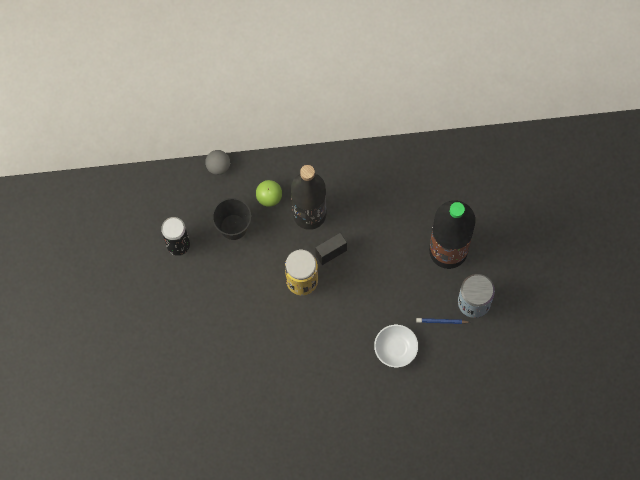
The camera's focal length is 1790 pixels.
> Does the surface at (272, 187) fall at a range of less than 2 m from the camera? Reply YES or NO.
NO
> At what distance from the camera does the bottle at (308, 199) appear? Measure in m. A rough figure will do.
3.9 m
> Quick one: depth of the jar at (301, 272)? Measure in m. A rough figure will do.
3.9 m
